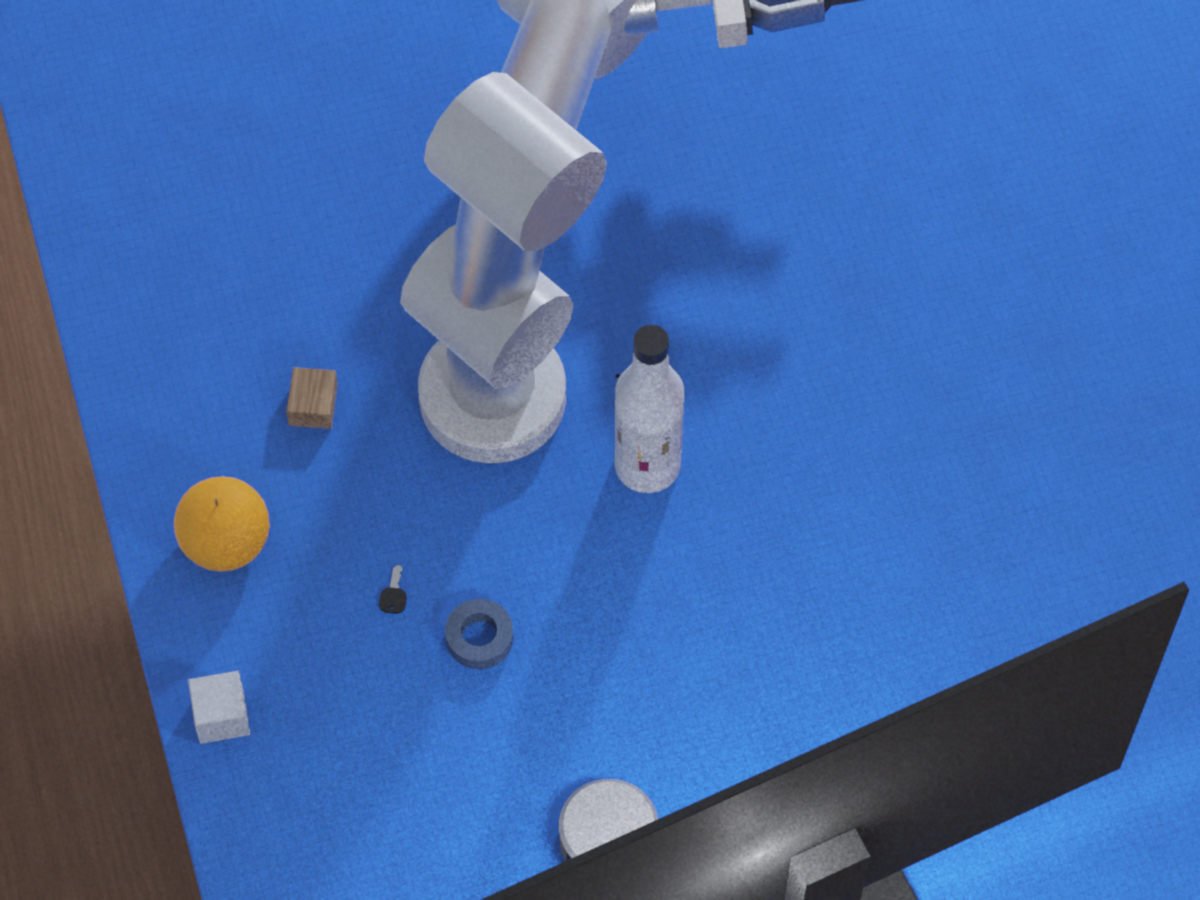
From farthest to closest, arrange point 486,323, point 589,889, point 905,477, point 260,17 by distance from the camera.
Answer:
point 260,17
point 905,477
point 486,323
point 589,889

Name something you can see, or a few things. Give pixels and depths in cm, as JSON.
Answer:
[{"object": "key", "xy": [393, 595], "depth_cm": 289.0}, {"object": "bottle", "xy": [649, 415], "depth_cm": 281.1}]

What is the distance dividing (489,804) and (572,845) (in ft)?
0.310

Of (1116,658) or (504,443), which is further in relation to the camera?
(504,443)

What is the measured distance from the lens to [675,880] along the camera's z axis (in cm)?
241.0

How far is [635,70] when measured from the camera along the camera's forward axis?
3.146 metres

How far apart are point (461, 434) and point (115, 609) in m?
0.846

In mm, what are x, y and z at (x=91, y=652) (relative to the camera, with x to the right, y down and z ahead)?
(-564, 225, 3614)

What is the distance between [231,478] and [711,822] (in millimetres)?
719

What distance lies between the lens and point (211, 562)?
9.378ft

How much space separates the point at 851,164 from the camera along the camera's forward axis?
3.098 metres

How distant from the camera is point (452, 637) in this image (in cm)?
285.4

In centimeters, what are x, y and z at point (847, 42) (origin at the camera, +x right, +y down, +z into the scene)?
(24.0, -39.6, 316.1)

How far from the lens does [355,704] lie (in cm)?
284.6

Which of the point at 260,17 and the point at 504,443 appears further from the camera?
the point at 260,17

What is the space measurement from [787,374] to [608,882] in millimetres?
773

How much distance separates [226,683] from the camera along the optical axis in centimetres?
280.8

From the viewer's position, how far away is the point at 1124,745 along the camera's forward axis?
264.6 centimetres
